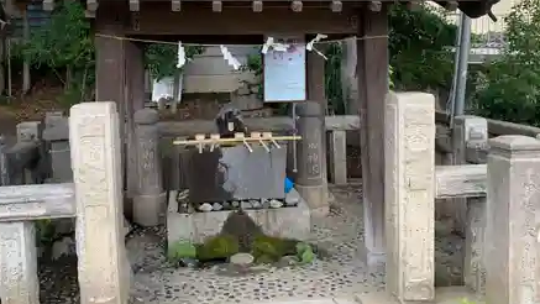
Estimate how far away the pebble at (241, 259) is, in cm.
555.1
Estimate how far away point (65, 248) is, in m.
5.82
